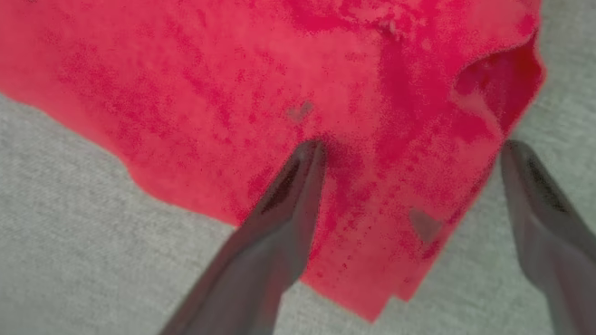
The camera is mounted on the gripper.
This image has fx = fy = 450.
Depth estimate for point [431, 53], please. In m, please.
I'd say 0.092 m.
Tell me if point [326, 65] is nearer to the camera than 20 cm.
Yes
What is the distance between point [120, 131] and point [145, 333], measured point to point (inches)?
It comes to 2.9 in.
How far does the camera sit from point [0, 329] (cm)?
Maybe 20.6 cm.
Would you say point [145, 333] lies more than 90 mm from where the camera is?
Yes
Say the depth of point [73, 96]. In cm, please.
Maybe 13.3 cm.
